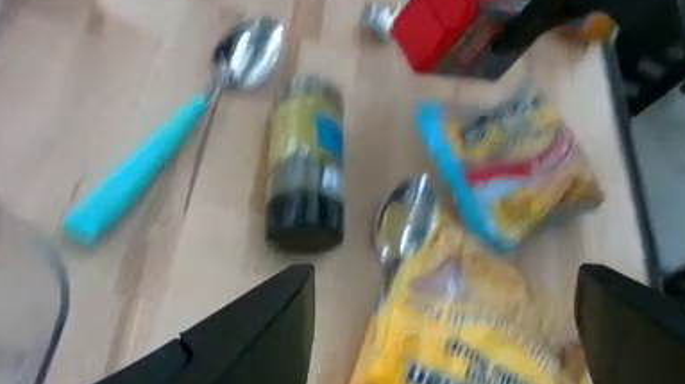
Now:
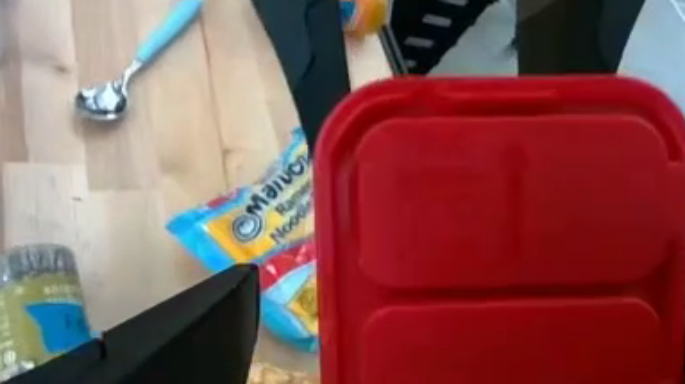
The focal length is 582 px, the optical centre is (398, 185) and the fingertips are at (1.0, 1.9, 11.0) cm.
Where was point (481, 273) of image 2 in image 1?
out of view
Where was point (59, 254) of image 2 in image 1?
[337, 92]
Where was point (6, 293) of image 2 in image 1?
[300, 100]
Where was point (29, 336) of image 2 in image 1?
[308, 132]
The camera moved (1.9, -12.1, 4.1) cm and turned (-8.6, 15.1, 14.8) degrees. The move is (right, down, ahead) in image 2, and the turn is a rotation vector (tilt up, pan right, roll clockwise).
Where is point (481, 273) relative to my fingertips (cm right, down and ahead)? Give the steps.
In image 1: out of view, so can't triangulate
Depth ≈ 7.1 cm
Right of the camera = (x − centre x) × depth / focal length = (481 − 398) × 7.1 / 582 = 1.0 cm
Down from the camera = (y − centre y) × depth / focal length = (273 − 185) × 7.1 / 582 = 1.1 cm
From the fingertips = (right, down, depth) − fingertips = (1.0, 1.1, 7.1) − (1.0, 1.9, 11.0) = (0.0, -0.8, -3.9) cm
Between the fingers? no
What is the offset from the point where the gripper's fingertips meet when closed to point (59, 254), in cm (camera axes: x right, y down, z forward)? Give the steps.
In image 1: (337, 92)
Lens distortion: small
Corrected for the turn = (337, 92) rotated by (8.6, -15.1, -14.8) degrees = (133, 32)
Shift in y = 32 − 254 = -222 px
Pixels from centre = 32 − 185 = -153 px
Depth = (focal length × move down − pixels from centre × move ahead) / shift = (582 × (-12.1) − (-153) × 4.1) / (-222) = (-7042.2 − (-627.3)) / (-222) = -6414.9 / (-222) = 28.9 cm
Right of the camera ≈ -17.0 cm
Down from the camera ≈ 3.5 cm
From the fingertips = (right, down, depth) − fingertips = (-17.0, 3.5, 28.9) − (1.0, 1.9, 11.0) = (-18.0, 1.6, 17.9) cm
Between the fingers? no
